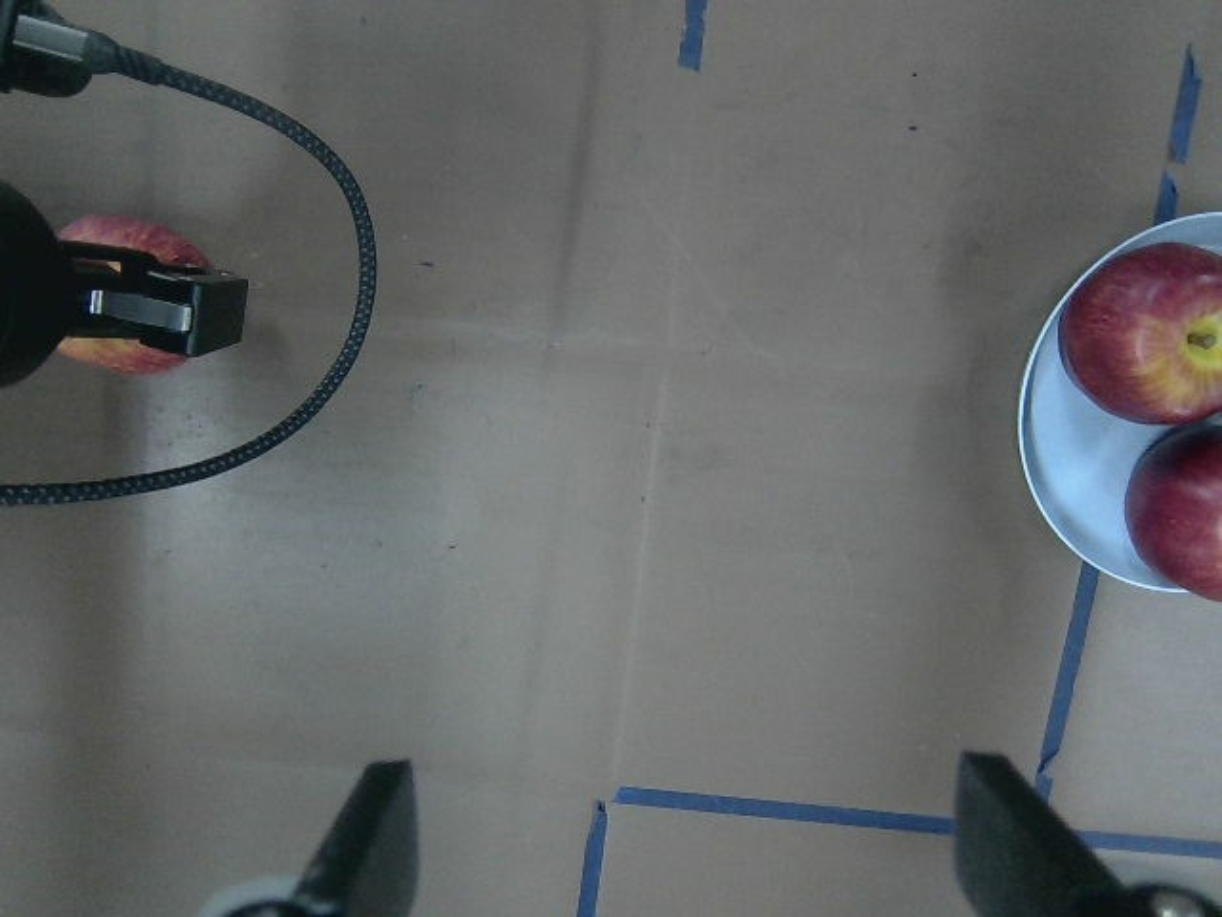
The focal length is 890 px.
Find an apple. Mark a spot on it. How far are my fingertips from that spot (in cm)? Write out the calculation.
Where the fingertips would meet: at (680, 778), depth ≈ 16.0 cm
Apple: at (1142, 319), depth ≈ 37.0 cm
Forward = object depth - fingertip depth = 37.0 - 16.0 = 21.0 cm
Right of the fingertips ≈ 20.9 cm
Down from the fingertips ≈ -11.6 cm
Distance = √(forward² + right² + down²) = √(21.0² + 20.9² + (-11.6)²) = 31.8 cm
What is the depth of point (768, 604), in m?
0.46
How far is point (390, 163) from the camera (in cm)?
42.3
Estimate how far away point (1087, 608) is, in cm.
46.2
